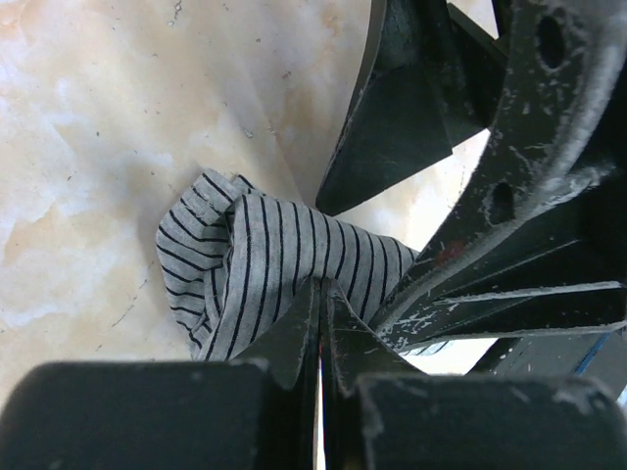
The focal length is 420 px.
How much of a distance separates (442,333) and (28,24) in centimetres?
16.8

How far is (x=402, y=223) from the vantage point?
221 mm

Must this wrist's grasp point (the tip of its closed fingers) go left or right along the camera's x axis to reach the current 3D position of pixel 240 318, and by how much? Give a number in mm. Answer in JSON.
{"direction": "left", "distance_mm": 25}

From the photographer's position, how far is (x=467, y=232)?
3.76 inches

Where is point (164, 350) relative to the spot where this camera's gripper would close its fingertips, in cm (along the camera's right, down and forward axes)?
(-5.9, 2.4, 1.2)

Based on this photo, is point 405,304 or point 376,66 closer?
point 405,304

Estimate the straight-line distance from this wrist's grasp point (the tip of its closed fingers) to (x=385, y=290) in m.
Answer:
0.024

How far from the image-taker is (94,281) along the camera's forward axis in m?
0.149

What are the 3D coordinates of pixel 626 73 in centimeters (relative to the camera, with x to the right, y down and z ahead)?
(4.7, -2.4, 6.2)

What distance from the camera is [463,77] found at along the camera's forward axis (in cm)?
15.6

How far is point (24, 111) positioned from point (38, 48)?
0.071 feet

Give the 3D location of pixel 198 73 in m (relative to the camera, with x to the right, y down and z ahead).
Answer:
(-0.045, -0.063, 0.167)

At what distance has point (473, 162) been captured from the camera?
249 millimetres

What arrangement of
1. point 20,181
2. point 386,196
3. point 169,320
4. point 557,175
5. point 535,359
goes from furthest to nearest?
point 535,359
point 386,196
point 169,320
point 20,181
point 557,175

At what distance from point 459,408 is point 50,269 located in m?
0.148

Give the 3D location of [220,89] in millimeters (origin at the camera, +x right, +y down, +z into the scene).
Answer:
(-37, -59, 171)

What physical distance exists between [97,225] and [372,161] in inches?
4.21

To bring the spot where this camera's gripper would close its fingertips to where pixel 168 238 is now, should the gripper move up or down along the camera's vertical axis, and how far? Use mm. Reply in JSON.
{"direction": "up", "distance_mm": 18}

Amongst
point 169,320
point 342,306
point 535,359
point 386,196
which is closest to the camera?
point 342,306

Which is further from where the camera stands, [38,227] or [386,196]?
[386,196]

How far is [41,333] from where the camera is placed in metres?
0.141

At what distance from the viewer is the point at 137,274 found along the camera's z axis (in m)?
0.156

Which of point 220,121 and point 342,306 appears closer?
point 342,306

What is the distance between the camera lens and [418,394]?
3.4 cm

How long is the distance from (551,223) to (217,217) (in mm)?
102

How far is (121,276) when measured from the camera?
0.504ft

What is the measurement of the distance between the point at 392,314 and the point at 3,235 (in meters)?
0.125
